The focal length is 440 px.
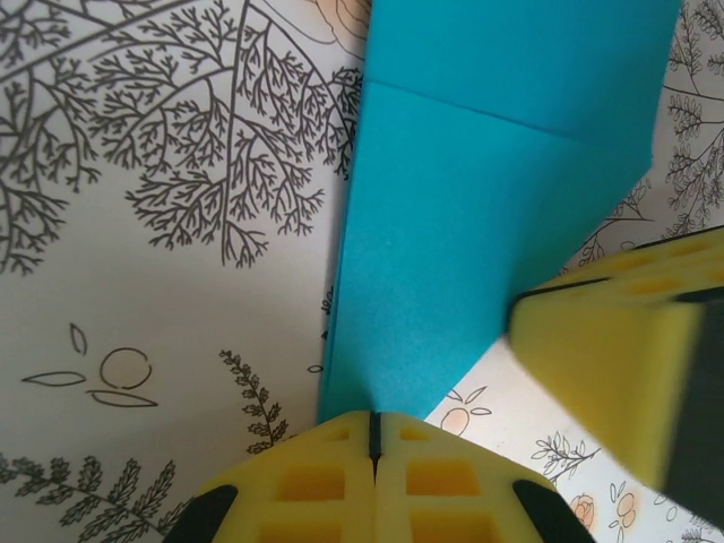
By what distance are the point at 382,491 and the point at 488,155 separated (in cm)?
7.3

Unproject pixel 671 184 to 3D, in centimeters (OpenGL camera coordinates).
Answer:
(9.7, 2.8, -13.8)

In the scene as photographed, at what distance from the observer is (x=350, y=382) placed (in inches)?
3.59

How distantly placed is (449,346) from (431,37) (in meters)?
0.066

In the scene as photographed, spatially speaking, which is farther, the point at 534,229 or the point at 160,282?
the point at 534,229

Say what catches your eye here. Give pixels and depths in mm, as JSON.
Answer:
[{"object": "creased teal-blue paper sheet", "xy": [453, 260], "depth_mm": 98}]

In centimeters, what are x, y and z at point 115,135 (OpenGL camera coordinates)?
(-3.9, 2.1, -6.8)

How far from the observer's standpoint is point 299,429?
88 mm

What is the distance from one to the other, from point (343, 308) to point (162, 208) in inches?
1.48

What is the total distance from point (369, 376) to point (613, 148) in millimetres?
92

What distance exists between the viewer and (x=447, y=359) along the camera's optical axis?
0.333 ft

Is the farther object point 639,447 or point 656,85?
point 656,85

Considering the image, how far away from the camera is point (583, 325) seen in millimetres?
85

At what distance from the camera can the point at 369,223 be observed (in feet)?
0.290

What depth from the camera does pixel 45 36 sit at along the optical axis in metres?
0.062

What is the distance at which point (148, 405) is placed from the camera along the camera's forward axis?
0.244 ft

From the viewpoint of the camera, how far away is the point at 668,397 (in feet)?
0.240

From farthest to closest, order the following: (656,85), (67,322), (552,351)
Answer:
(656,85), (552,351), (67,322)
